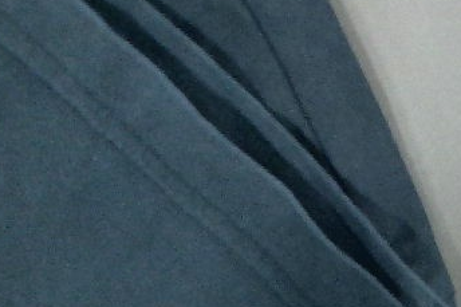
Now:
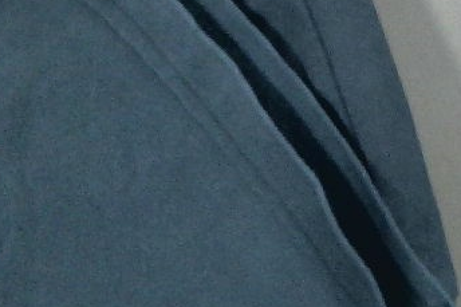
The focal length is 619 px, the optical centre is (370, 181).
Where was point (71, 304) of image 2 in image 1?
out of view
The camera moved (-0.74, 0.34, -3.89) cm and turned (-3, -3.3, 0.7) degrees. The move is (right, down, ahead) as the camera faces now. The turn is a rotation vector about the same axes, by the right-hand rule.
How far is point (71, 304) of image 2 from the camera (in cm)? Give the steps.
Same point in image 1: out of view, so can't triangulate
Estimated depth ≈ 18.9 cm
